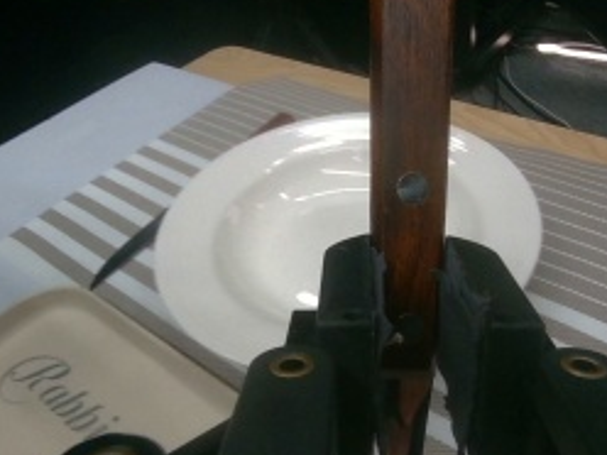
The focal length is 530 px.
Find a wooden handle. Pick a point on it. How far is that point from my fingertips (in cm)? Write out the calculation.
Where the fingertips would meet: at (396, 287), depth: about 11.2 cm
Wooden handle: at (400, 182), depth: about 8.4 cm
Ahead = object depth - fingertip depth = 8.4 - 11.2 = -2.8 cm
Right of the fingertips: about -0.2 cm
Down from the fingertips: about -1.8 cm
Distance = sqrt(ahead^2 + right^2 + down^2) = sqrt((-2.8)^2 + (-0.2)^2 + (-1.8)^2) = 3.3 cm
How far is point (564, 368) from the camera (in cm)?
6.9
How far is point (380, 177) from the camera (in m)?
0.084
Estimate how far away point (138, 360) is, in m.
0.282
